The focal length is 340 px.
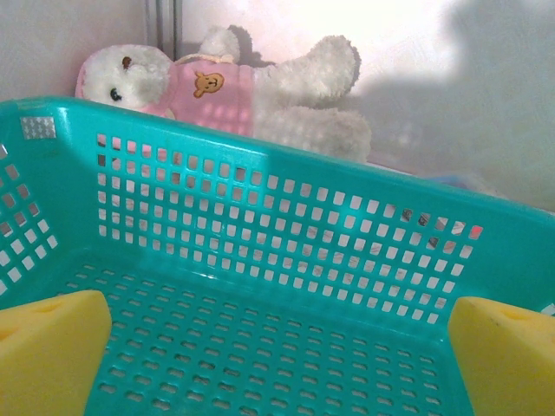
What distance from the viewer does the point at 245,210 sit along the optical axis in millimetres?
222

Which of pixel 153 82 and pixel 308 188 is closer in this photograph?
pixel 308 188

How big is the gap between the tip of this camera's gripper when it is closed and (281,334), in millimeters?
139

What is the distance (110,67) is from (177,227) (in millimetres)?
192

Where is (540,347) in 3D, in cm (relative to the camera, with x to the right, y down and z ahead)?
(5.2, 2.8, 6.6)

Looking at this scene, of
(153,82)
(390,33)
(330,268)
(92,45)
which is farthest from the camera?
(390,33)

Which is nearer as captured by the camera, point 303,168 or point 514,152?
point 303,168

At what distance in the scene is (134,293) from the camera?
232 millimetres

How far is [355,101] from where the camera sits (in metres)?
0.45

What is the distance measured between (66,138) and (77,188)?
35mm

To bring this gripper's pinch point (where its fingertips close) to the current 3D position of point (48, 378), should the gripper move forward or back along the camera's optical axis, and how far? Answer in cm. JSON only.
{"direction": "back", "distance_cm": 2.2}

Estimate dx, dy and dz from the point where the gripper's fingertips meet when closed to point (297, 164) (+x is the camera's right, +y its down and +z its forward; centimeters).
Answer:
(1.2, -5.5, 10.8)

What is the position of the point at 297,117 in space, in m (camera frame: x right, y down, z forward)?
(0.022, -0.092, 0.350)

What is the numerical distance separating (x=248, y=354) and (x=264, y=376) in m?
0.02

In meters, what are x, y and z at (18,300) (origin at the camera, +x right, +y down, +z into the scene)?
(-0.160, 0.058, 0.208)

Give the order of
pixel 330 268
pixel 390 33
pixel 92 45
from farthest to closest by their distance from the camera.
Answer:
pixel 390 33 → pixel 92 45 → pixel 330 268

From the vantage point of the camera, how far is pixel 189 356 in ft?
0.66

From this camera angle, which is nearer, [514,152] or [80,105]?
[80,105]

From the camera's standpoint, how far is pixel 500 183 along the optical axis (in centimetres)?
45.9

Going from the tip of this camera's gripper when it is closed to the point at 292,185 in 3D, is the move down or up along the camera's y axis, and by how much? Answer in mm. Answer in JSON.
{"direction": "up", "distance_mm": 42}

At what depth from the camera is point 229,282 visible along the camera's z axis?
0.25 meters

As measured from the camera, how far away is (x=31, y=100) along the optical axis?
210 mm

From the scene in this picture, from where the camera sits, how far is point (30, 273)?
218 millimetres

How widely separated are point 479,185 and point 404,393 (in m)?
0.29

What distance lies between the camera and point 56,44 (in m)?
0.32

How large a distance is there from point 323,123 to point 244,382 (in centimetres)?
24.1

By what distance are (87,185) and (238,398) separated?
170 millimetres
